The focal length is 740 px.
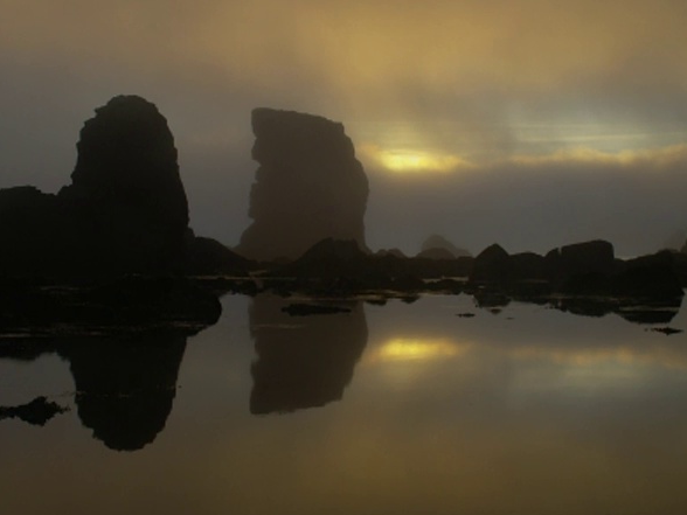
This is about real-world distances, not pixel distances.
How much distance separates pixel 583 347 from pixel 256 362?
13516mm

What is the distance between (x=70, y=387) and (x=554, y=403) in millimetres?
13273

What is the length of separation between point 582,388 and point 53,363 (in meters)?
17.2

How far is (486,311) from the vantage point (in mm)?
52005

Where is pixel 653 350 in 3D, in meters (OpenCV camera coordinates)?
(12.24, 3.70, 29.16)

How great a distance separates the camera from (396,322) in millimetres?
43749

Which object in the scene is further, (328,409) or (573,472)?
(328,409)

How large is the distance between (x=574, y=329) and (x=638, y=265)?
35.8m

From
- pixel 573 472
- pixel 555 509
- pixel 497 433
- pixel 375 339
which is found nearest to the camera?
pixel 555 509

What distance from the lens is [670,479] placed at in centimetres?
1262

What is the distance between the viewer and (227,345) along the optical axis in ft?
107

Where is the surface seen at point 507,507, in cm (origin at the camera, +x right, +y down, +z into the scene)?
(245, 373, 1110)

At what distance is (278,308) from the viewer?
2184 inches

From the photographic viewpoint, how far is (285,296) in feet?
238

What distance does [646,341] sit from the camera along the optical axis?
3224 cm

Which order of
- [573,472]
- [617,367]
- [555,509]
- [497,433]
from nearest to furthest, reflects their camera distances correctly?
[555,509]
[573,472]
[497,433]
[617,367]

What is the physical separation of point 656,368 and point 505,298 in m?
42.1

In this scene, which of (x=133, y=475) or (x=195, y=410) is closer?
(x=133, y=475)

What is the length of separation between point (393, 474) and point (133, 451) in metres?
5.11

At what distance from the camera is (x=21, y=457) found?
13.8 m

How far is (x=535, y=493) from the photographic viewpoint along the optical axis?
1181 cm

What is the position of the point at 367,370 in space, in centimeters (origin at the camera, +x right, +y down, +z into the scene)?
(83, 391, 2560)

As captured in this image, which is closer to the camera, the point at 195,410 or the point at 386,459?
the point at 386,459
